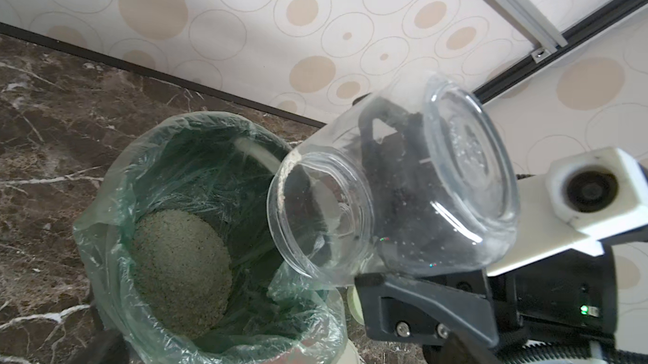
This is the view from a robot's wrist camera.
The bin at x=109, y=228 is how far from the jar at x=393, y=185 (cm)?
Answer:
Roughly 18.2 cm.
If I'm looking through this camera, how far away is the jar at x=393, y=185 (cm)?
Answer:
Roughly 11.7 cm.
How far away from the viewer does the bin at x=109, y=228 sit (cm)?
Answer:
Roughly 20.7 cm.
